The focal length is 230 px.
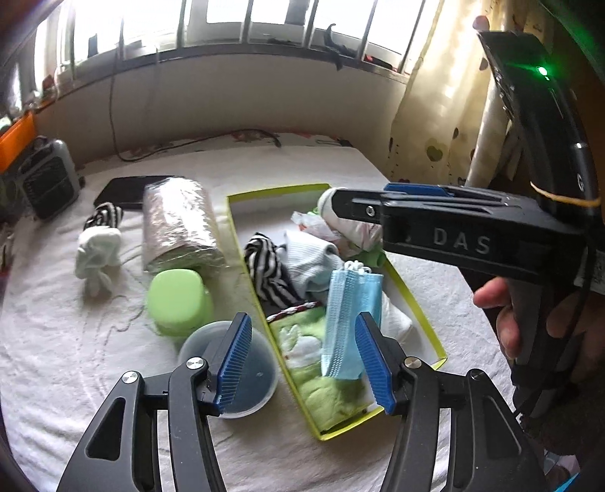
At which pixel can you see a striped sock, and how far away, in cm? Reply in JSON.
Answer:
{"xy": [105, 213], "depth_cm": 21.9}

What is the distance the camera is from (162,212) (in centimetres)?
20.1

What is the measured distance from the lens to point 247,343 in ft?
0.36

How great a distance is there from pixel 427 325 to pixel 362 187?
0.905 ft

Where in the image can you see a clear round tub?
(259, 374)

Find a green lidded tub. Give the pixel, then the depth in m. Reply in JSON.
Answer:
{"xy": [178, 299], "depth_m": 0.160}

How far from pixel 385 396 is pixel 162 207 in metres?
0.24

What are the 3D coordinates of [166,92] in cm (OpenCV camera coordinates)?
(-29.0, -35.3, 34.2)

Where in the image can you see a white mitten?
(96,253)

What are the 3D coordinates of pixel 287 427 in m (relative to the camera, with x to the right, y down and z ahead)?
(-0.012, 0.148, 0.163)

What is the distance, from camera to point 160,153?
0.38 m

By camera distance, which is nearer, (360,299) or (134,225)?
(360,299)

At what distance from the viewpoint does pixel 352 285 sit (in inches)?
6.62

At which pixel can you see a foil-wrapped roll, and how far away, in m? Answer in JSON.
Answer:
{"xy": [178, 223], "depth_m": 0.191}

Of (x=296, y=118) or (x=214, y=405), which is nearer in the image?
(x=214, y=405)

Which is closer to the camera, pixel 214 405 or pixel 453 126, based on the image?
pixel 214 405

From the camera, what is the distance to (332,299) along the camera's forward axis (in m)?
0.18

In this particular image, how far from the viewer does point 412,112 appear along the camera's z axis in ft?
1.60

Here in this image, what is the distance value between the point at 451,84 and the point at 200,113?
24.33 inches

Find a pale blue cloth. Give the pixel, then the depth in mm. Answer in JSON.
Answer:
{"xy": [310, 260], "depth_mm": 204}

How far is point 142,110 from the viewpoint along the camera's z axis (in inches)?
13.61

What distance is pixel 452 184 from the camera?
60.0 cm
